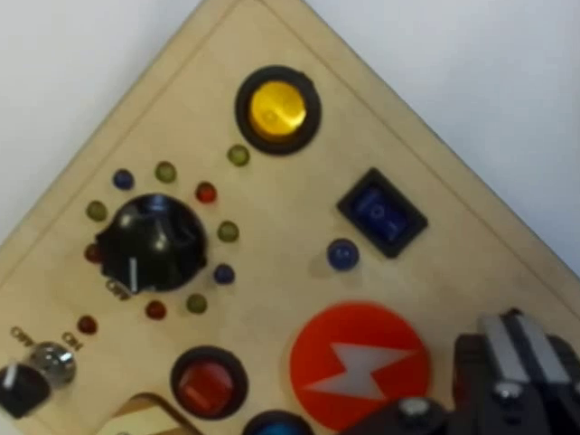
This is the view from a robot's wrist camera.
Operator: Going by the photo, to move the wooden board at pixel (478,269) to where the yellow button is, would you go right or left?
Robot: left
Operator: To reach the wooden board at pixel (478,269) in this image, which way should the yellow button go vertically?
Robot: down
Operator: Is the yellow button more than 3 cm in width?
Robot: no
